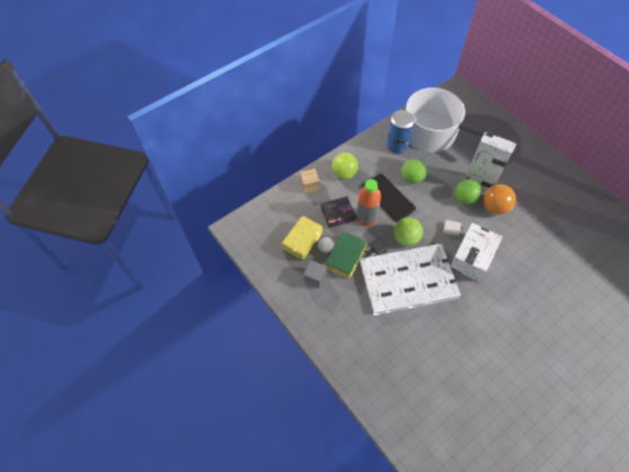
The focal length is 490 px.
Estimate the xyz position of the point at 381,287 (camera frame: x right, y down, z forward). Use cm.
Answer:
(17.1, 13.3, 125.1)

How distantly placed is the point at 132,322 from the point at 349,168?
4.228 ft

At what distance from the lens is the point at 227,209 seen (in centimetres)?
198.0

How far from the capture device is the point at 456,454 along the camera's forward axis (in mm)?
1068

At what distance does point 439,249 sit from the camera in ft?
4.284

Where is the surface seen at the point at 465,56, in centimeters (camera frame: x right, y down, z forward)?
(48.6, -57.6, 159.6)

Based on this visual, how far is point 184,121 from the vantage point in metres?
1.505

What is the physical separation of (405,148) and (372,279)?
0.447m

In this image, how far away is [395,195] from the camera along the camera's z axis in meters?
1.406

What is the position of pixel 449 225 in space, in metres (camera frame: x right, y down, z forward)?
(0.371, -0.029, 1.345)

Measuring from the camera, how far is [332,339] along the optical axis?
47.37 inches

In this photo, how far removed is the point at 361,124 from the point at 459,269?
1.081 m

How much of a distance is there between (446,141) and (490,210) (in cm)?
25.5

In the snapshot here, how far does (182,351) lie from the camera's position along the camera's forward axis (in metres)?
2.063

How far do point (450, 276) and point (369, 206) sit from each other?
0.904 feet

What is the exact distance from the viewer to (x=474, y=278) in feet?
4.186

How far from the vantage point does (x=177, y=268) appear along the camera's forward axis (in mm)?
2262

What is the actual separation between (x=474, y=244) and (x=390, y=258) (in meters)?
0.217
